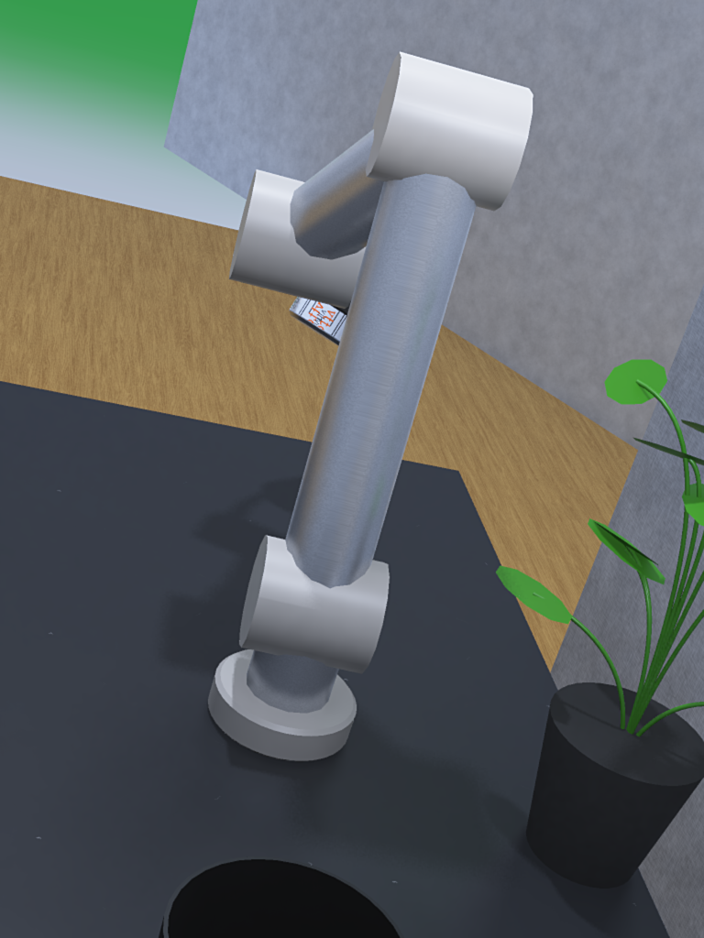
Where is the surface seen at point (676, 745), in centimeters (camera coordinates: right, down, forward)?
(27.6, 23.5, 130.4)

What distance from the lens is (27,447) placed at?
1.75 metres

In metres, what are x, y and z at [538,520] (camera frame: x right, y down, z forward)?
(0.471, 0.131, 3.867)

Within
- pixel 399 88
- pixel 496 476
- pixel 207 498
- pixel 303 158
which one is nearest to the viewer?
pixel 399 88

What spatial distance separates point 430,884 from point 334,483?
33.9cm

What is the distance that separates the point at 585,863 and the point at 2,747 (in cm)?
49.7

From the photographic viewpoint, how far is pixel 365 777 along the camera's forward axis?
4.465 ft

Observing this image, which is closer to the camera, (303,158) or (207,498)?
(207,498)

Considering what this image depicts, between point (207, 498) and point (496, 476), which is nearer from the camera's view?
point (207, 498)

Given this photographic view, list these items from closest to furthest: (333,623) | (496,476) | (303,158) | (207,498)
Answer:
(333,623) < (207,498) < (496,476) < (303,158)

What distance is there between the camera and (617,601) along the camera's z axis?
2055 millimetres

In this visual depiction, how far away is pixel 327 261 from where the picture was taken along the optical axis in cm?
135.1

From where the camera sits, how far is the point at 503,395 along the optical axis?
15.189 ft

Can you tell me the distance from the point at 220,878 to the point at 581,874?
0.38 meters

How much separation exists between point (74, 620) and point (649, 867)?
0.80m

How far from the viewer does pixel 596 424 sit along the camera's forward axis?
4626 millimetres

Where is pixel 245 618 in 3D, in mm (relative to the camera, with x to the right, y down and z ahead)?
(-95, 133, 1358)

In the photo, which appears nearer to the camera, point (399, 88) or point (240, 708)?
point (399, 88)

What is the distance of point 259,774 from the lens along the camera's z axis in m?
1.32

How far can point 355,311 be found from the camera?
4.153ft

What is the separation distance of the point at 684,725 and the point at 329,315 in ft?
2.01

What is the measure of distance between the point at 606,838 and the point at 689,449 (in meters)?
0.77

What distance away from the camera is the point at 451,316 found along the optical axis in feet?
16.55
